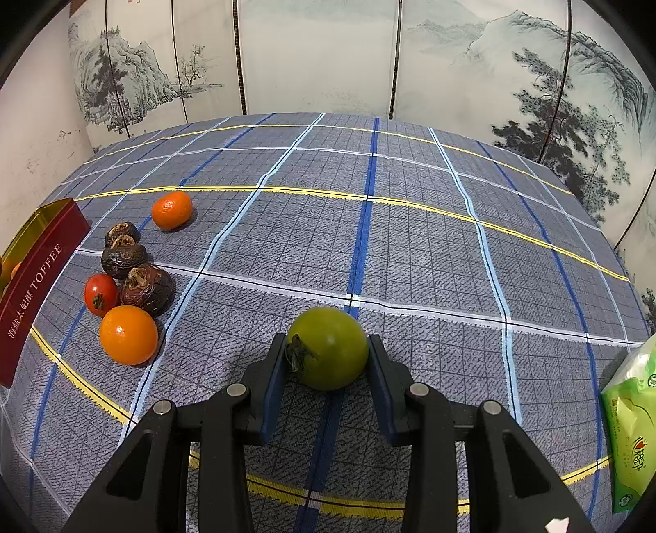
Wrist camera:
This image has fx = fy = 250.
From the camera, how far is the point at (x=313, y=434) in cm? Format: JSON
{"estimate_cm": 9.8}
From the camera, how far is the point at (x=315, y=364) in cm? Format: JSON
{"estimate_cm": 9.5}
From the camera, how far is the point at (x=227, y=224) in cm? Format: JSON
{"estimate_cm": 19.2}
